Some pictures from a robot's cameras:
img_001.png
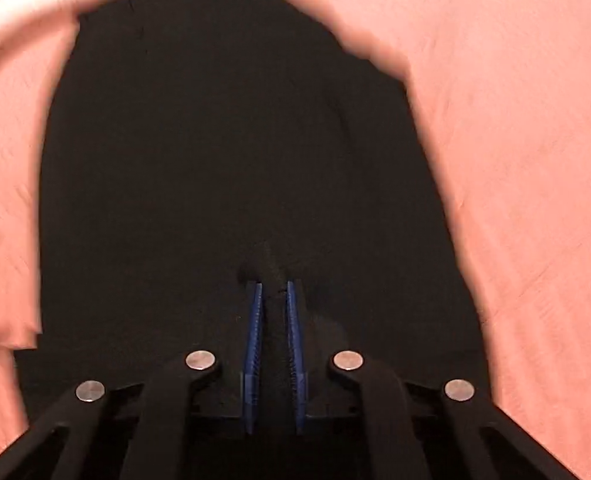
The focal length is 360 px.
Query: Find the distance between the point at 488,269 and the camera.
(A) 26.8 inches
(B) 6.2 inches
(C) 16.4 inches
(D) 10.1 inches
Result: B
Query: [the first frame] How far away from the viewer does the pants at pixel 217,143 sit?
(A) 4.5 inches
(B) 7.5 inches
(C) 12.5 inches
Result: B
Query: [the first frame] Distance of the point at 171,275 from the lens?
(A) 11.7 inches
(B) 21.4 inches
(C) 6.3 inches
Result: C
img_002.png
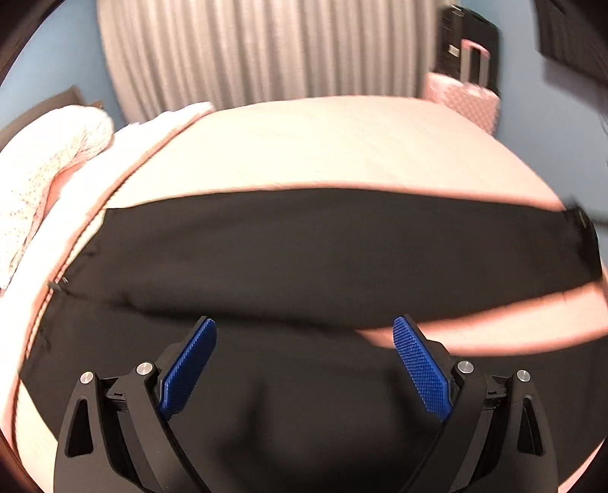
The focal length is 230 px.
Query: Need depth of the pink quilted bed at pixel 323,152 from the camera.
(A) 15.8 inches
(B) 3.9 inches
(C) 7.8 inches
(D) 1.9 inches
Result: A
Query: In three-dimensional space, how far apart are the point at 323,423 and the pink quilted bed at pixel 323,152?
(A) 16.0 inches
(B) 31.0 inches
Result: A
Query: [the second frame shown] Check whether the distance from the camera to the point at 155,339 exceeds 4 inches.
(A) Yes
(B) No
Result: A
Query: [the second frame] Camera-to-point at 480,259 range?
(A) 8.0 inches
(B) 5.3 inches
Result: A
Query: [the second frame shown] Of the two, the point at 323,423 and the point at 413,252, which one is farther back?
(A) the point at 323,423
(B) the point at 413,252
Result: B
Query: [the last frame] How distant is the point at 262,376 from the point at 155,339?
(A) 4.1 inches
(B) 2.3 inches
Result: A
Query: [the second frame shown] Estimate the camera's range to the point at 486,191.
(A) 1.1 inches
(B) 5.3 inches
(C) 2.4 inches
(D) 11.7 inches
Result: D
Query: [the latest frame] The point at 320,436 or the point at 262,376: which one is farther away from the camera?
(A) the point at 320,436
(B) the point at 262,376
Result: B
